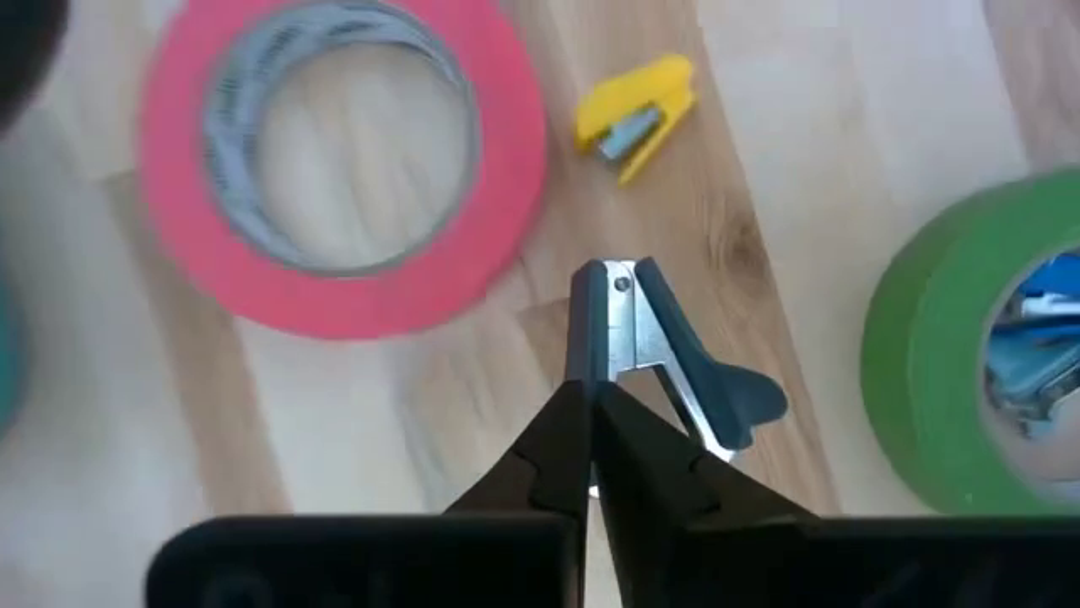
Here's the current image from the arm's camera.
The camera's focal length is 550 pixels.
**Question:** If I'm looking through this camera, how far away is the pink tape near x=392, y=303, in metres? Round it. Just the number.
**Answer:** 0.16

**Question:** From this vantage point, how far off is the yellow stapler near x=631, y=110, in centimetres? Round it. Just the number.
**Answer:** 16

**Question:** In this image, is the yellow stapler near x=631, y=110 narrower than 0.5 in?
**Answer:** No

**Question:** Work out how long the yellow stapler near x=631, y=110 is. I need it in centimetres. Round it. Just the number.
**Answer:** 4

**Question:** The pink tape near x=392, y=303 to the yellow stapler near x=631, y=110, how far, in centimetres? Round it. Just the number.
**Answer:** 9

